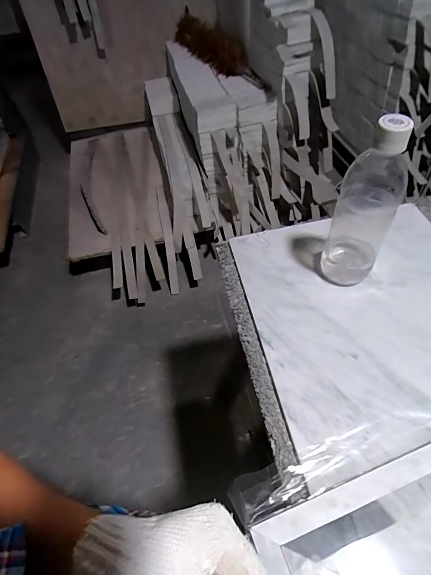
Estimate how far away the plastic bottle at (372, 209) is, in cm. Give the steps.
Endpoints: (407, 116), (330, 282)
Actual size ≈ 21.0 cm
Size in pixels = √((407 - 330)² + (282 - 116)²) = 183 px
Focal length ≈ 340 px
Depth = focal length × actual size / size in pixels = 340 × 21.0 / 183 = 39.0 cm
